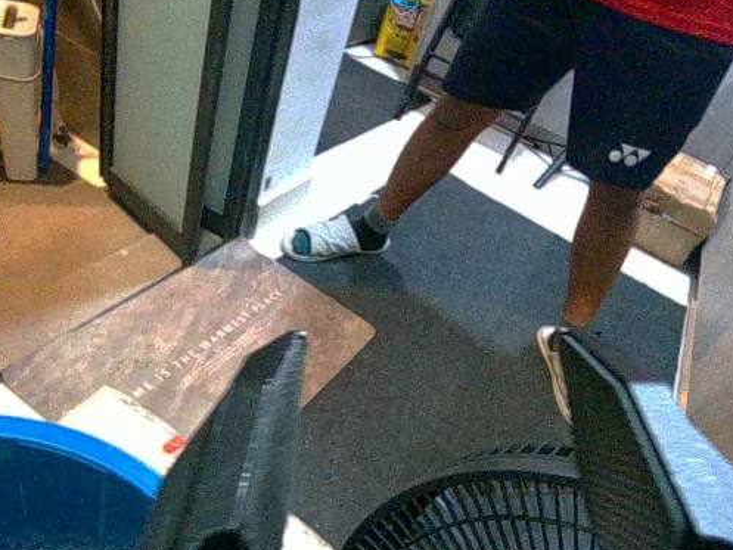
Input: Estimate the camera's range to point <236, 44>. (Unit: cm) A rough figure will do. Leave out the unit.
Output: 99
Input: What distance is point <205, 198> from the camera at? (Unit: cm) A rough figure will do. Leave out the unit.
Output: 121
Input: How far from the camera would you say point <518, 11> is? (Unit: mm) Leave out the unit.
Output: 928
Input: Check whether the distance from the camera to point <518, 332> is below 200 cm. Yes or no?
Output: Yes
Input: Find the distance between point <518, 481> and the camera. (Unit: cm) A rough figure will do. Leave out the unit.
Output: 32
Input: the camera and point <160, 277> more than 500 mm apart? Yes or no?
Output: Yes
